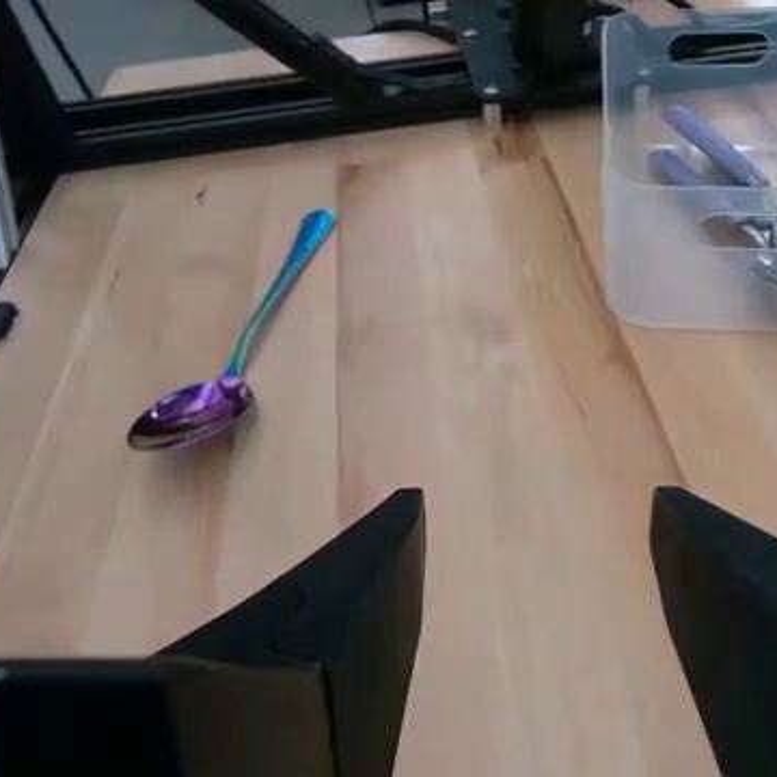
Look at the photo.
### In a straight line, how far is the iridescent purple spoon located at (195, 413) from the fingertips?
23.0 centimetres

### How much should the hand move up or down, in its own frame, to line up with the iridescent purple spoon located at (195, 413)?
5.7 centimetres down

